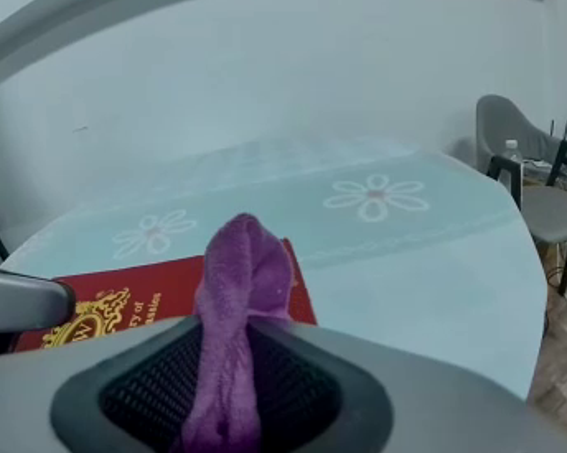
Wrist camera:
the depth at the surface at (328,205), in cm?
37.3 cm
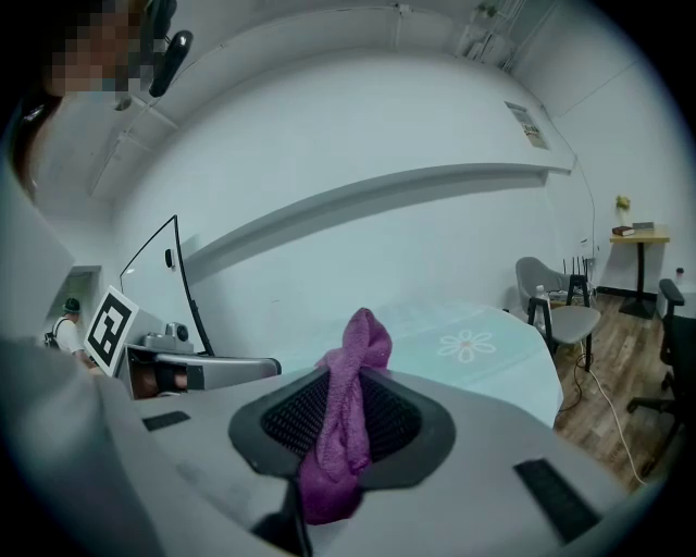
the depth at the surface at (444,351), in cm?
37.5 cm
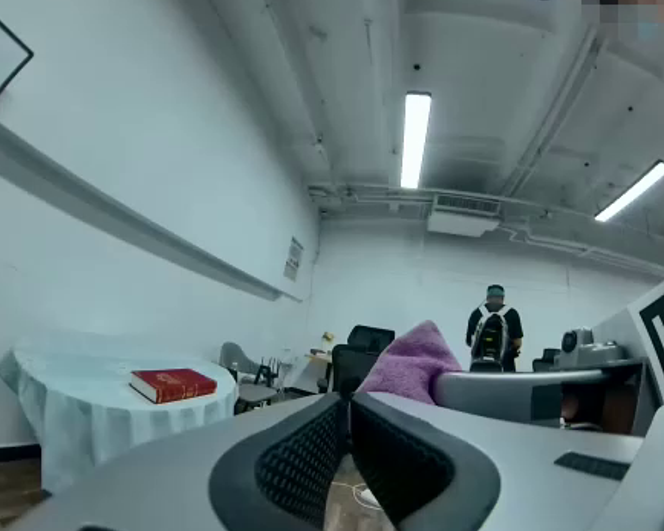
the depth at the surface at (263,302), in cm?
273.8 cm
